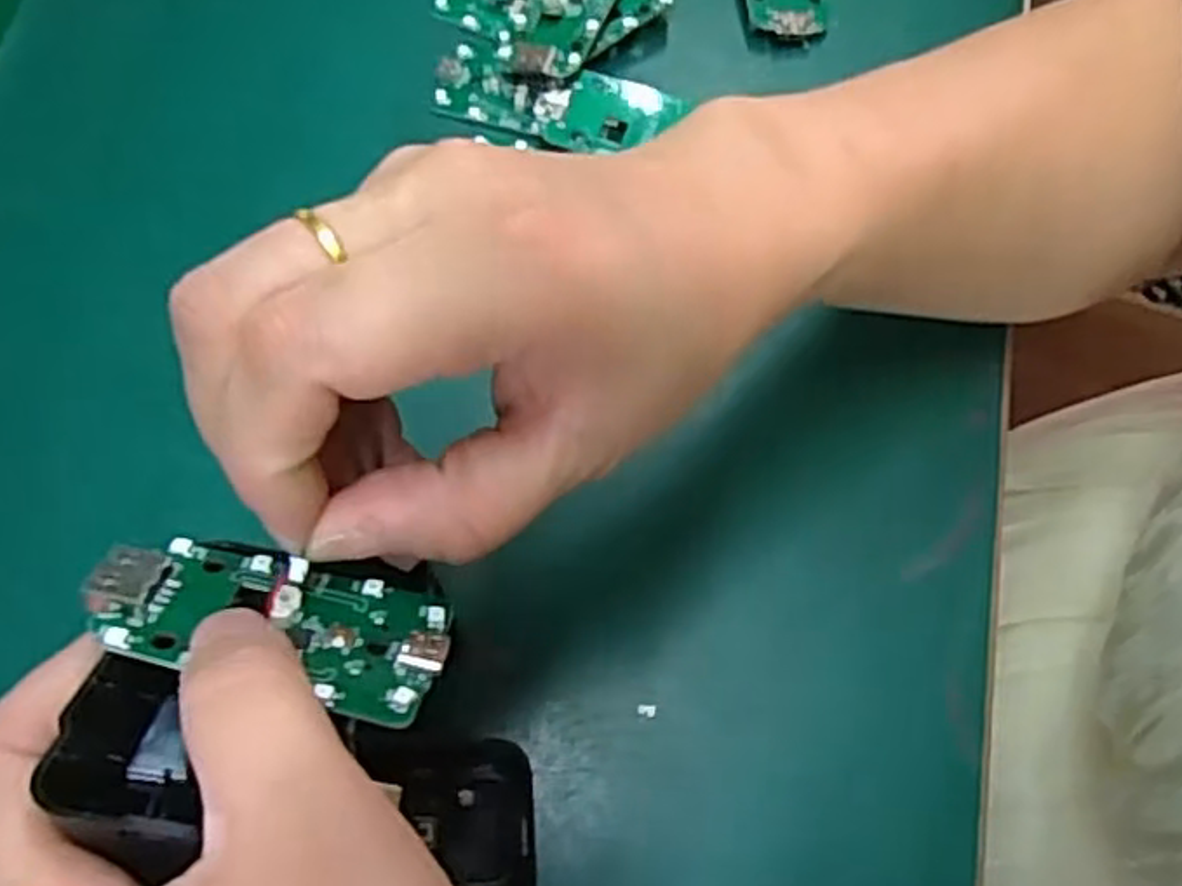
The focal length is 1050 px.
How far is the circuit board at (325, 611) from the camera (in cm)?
19.2
